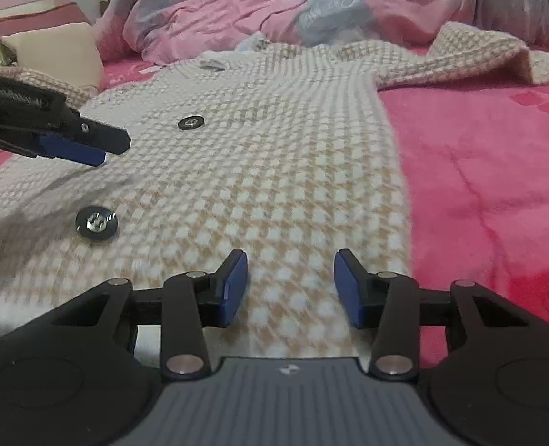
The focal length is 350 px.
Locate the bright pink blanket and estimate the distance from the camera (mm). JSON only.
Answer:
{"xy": [521, 179], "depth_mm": 192}

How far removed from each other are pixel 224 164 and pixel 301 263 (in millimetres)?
121

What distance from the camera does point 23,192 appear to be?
28.9 centimetres

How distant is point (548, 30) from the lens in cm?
46.4

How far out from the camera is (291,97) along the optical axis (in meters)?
0.357

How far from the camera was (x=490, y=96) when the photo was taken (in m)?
0.328

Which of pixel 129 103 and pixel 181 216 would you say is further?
pixel 129 103

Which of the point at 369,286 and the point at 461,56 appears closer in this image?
the point at 369,286

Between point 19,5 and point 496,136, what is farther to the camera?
point 19,5

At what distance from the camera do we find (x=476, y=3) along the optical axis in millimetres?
477

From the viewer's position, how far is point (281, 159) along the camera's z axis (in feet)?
0.780

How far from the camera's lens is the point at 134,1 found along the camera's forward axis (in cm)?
98.3

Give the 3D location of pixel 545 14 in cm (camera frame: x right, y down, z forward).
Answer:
(51.5, -37.8, 43.8)

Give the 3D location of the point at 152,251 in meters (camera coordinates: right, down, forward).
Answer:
(-0.066, 0.017, 0.187)

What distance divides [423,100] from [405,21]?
0.969ft

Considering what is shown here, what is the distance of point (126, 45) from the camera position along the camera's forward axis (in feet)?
3.626

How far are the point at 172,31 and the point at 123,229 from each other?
82.8cm

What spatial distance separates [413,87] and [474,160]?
20.1 centimetres
